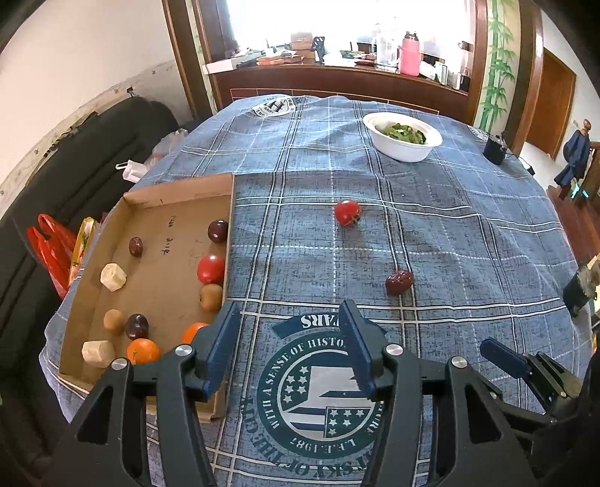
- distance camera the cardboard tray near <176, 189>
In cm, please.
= 32
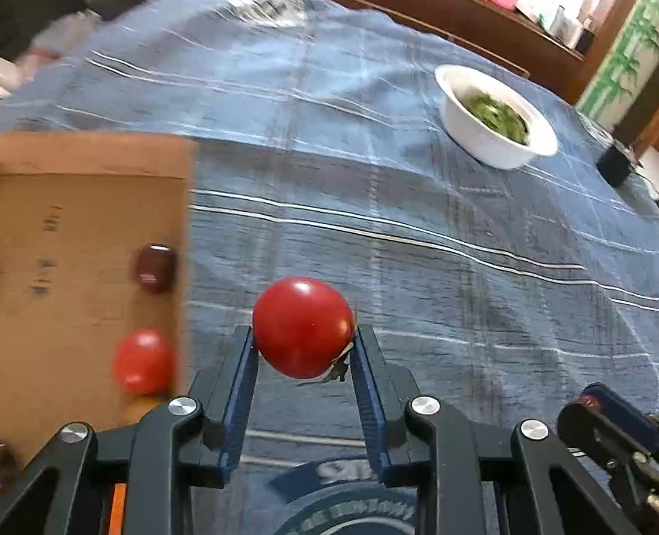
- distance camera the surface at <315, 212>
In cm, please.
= 26
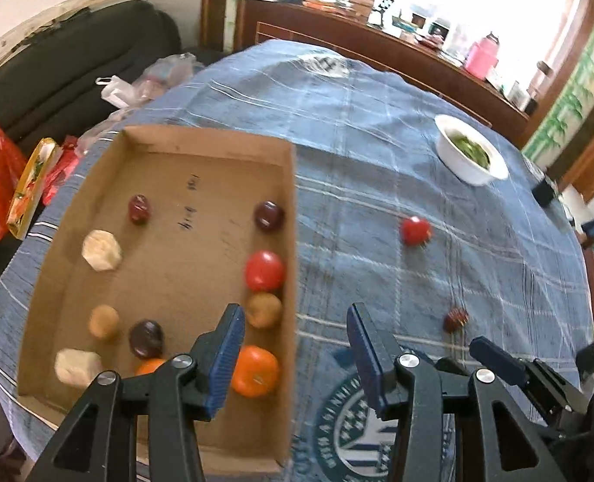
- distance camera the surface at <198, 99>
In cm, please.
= 33
